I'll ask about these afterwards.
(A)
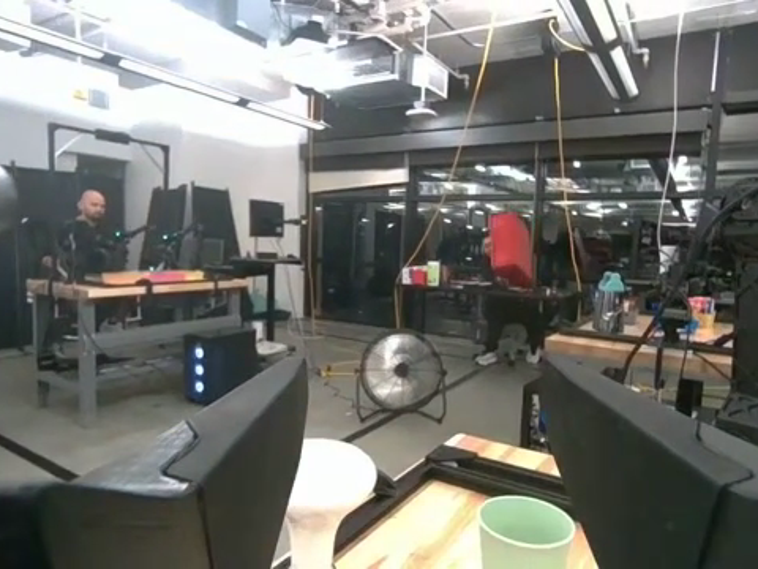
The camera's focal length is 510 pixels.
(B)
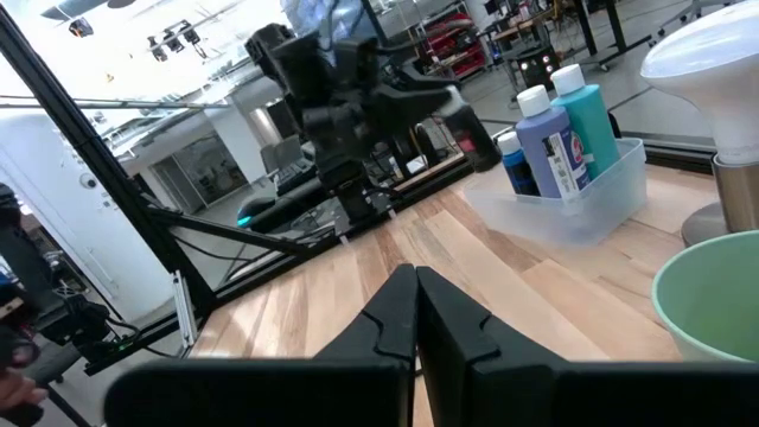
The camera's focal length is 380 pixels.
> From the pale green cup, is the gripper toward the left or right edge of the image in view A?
left
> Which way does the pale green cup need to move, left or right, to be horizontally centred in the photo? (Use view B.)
left
